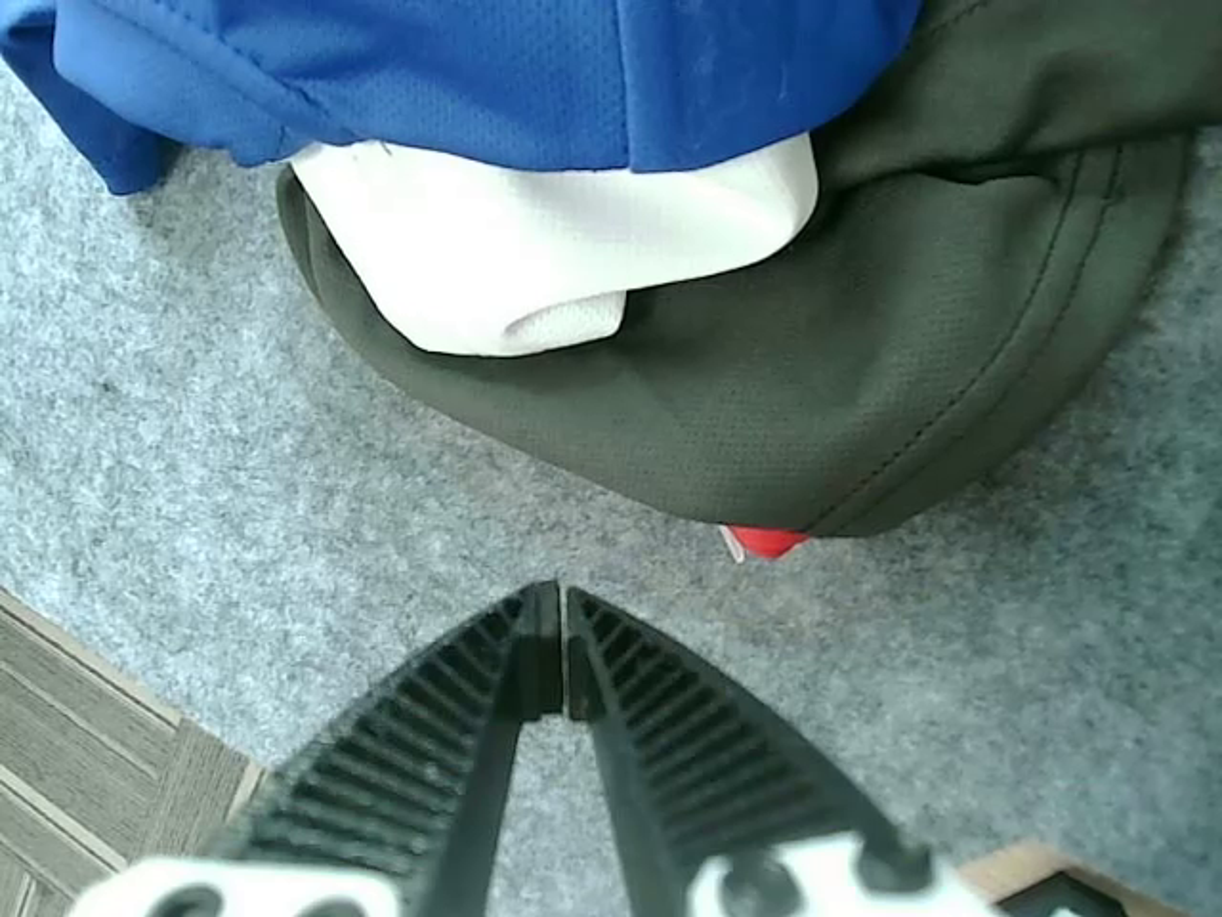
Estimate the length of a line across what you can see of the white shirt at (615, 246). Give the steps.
Real span ≈ 8.4 cm
Edges: (342, 251), (787, 243)
Apparent span = √((787 − 342)² + (251 − 243)²) = 445 px
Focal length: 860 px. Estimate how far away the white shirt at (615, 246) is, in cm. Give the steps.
Depth = focal length × real span / apparent span = 860 × 8.4 / 445 = 16.2 cm
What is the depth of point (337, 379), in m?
0.235
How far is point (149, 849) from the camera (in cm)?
118.2
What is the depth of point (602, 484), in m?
0.170
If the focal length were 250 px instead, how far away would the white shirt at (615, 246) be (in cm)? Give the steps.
Depth = focal length × real span / apparent span = 250 × 8.4 / 445 = 4.7 cm
